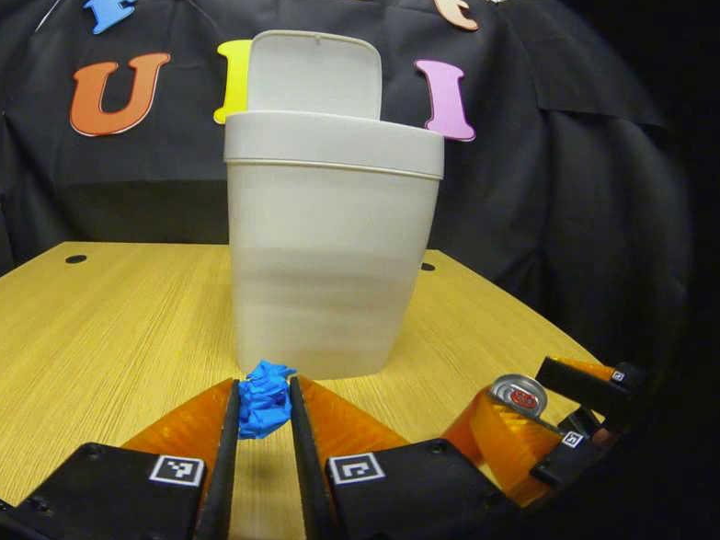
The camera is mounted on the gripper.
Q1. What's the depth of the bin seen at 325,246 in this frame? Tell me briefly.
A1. Roughly 22.5 centimetres.

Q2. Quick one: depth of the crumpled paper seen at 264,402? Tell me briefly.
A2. It's 12.3 centimetres away.

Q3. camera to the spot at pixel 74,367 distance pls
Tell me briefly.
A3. Estimated at 18.4 centimetres.

